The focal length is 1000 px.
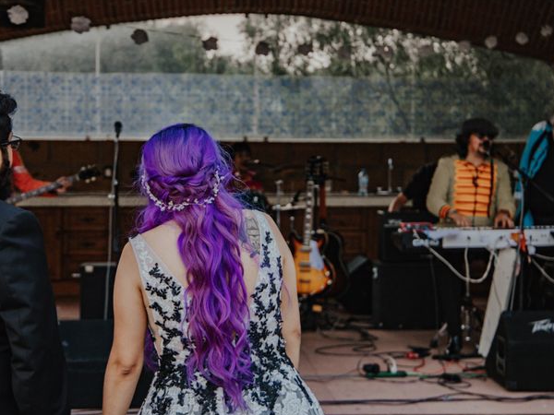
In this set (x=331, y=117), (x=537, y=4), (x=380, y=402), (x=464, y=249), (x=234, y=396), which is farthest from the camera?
(x=331, y=117)

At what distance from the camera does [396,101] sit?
1109cm

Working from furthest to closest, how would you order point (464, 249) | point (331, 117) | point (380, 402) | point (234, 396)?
1. point (331, 117)
2. point (464, 249)
3. point (380, 402)
4. point (234, 396)

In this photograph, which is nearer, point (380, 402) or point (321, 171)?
point (380, 402)

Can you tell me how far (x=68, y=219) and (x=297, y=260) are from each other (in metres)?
3.29

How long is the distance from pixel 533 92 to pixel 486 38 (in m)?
1.76

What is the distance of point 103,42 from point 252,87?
1.65 meters

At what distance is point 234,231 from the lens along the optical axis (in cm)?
261

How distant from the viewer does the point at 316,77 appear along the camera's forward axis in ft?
36.0

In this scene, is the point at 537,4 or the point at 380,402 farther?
the point at 537,4

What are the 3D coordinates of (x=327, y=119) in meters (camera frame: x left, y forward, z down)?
(-0.55, 11.05, -0.97)

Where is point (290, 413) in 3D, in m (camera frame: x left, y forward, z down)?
(-0.04, 2.63, 0.54)

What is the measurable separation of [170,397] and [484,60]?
356 inches

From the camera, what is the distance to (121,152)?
1067cm

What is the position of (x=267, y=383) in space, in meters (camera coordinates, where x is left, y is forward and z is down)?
(0.03, 2.65, 0.46)

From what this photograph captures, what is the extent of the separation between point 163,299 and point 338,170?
27.9 ft

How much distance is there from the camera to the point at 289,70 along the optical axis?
1092 cm

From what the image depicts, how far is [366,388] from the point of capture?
621cm

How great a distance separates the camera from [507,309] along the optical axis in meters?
6.97

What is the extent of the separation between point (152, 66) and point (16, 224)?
836 cm

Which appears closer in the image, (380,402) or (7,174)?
(7,174)

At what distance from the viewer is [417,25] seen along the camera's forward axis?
942cm

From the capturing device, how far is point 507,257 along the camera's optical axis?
269 inches
